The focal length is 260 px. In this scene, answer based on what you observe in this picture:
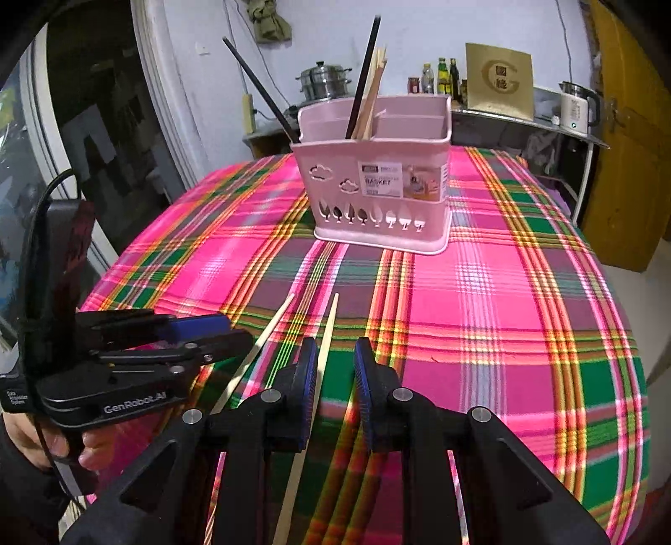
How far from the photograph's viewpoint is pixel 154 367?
10.0 cm

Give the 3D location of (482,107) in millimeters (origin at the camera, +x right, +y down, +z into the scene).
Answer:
(615, -717, 749)

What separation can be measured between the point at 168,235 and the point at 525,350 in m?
0.520

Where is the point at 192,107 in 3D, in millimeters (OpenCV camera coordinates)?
(-647, -798, 848)

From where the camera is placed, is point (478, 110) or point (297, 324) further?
point (478, 110)

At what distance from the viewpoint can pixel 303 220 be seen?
321 mm

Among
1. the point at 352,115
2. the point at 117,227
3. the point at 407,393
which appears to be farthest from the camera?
the point at 117,227

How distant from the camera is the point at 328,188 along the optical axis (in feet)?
0.774

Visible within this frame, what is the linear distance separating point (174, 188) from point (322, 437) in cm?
205.2

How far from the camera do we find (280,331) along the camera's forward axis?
0.201 metres

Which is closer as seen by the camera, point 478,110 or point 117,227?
point 478,110

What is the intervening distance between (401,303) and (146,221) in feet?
10.516

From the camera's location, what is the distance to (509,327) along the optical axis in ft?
0.522

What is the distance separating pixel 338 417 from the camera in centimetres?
14.4

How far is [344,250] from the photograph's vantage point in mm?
259

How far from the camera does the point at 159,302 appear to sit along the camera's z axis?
260 mm

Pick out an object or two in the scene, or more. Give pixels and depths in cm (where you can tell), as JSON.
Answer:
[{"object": "pink utensil basket", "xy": [378, 185], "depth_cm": 21.1}, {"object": "kettle", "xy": [577, 107]}, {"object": "steamer pot", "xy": [323, 82], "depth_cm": 99.4}]

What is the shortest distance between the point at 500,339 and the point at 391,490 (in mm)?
125
